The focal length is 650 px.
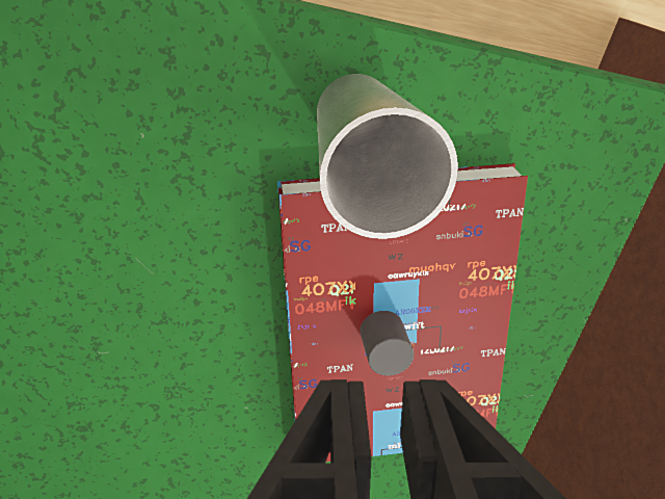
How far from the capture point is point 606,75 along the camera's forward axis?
416 mm

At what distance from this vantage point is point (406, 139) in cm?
37.0

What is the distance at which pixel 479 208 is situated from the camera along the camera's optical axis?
0.419 meters

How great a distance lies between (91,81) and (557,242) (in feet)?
1.067

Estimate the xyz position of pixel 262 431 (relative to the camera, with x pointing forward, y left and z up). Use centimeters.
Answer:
(51.5, 5.5, -14.4)

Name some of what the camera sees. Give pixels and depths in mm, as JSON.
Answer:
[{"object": "book", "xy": [410, 281], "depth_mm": 439}, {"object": "cup", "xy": [380, 159], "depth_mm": 385}, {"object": "cylinder", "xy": [386, 343], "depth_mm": 419}]

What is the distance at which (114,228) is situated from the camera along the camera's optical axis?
1.365ft

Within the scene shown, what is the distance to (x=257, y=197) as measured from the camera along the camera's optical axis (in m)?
0.419

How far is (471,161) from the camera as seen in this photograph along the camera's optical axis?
426 millimetres

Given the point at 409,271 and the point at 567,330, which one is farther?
the point at 567,330

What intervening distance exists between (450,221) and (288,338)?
14.7 cm

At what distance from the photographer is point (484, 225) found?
42.5cm

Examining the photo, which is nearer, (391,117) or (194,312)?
(391,117)

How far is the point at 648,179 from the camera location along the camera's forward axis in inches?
17.74

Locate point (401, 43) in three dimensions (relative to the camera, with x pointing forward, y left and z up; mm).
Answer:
(384, -41, 121)

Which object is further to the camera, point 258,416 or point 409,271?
point 258,416

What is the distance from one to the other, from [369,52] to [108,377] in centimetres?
29.1

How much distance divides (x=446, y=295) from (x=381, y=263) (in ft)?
0.179
